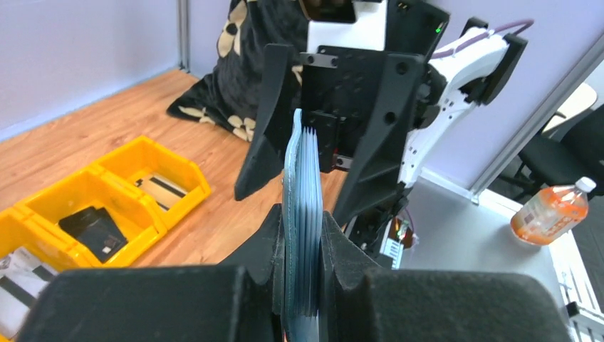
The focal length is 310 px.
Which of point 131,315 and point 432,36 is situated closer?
point 131,315

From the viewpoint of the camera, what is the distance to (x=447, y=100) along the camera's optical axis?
20.77 inches

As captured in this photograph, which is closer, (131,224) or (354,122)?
(354,122)

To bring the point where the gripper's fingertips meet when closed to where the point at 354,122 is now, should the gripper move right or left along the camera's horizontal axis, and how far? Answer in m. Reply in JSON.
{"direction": "right", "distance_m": 0.037}

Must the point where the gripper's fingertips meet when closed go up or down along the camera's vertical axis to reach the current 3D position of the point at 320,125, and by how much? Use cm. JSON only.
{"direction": "up", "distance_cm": 5.7}

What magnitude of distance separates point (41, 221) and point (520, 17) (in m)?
0.944

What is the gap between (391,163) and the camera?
0.721 feet

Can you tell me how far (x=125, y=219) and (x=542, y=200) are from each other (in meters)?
0.921

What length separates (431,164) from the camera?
91.2 cm

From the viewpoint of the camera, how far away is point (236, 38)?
709mm

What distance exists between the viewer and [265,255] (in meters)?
0.088

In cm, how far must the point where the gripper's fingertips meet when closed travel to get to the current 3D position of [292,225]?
3.8

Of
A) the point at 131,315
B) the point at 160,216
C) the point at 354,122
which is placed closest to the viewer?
the point at 131,315

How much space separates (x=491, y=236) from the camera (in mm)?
784

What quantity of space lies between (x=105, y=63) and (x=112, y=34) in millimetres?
74

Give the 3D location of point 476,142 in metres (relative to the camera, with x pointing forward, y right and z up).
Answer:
(0.821, 0.455, 0.084)

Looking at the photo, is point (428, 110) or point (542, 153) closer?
point (428, 110)

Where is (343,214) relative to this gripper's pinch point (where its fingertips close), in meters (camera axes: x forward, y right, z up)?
(0.031, 0.022, -0.005)

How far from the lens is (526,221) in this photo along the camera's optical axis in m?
0.774

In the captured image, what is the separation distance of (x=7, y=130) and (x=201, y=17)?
1.893ft

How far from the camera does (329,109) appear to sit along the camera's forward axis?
0.242 m

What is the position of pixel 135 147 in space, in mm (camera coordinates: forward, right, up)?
(616, -346, 53)

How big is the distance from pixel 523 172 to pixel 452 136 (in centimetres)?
196.9

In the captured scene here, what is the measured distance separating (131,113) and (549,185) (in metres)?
2.353

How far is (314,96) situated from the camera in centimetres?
24.5

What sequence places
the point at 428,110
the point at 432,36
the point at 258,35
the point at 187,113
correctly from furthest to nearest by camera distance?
the point at 187,113 > the point at 258,35 > the point at 428,110 > the point at 432,36

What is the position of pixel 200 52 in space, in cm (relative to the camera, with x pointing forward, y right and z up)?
(100.7, -35.2, 40.1)
